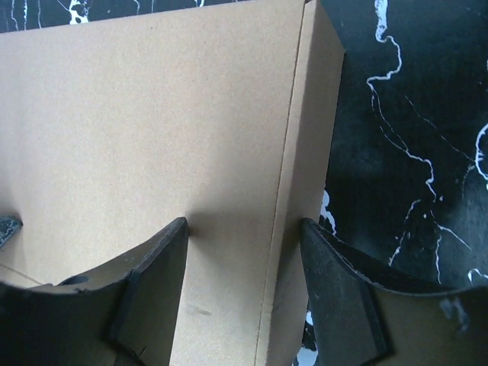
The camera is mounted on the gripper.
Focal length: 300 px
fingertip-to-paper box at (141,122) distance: 7.6 cm
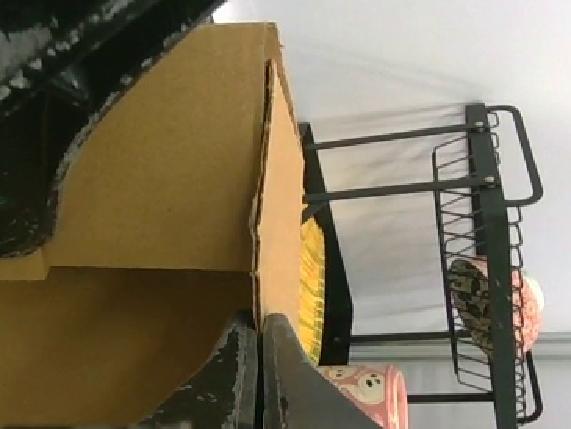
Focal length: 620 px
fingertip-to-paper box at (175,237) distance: 2.9 cm
